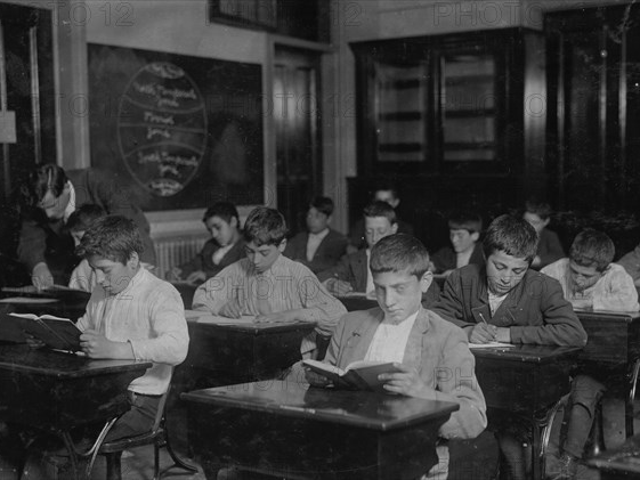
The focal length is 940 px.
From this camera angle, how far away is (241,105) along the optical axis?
7690mm

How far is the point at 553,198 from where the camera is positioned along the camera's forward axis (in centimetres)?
723

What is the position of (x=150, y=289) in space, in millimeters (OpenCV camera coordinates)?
(-592, 171, 3287)

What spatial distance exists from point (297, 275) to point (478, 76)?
3.93 meters

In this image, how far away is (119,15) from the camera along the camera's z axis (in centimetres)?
650

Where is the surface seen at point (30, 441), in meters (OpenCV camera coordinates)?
(-0.95, 0.66, 3.10)

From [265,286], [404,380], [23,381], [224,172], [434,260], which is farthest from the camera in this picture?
[224,172]

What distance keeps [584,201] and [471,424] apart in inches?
198

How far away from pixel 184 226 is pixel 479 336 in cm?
416

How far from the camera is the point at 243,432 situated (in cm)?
234

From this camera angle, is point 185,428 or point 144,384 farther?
point 185,428

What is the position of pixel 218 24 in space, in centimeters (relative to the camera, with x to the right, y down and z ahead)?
(-79, -167, 731)

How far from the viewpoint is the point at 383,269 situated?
8.56ft

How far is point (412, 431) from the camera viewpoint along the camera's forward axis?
2161 mm

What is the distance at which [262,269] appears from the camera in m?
4.27

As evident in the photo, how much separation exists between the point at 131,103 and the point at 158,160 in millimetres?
477

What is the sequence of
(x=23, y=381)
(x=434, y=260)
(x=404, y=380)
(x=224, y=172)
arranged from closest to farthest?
(x=404, y=380) → (x=23, y=381) → (x=434, y=260) → (x=224, y=172)

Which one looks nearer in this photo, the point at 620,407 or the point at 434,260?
the point at 620,407

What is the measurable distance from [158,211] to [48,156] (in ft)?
3.62

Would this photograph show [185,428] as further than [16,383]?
Yes

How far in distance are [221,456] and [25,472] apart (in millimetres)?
1007

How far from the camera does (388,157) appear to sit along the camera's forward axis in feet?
26.8

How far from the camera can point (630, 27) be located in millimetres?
6761
